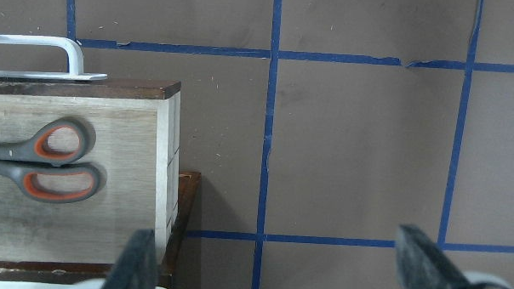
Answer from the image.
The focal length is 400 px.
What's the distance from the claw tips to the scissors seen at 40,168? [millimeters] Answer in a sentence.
Measured from the fingertips, the scissors seen at 40,168 is 235 millimeters away.
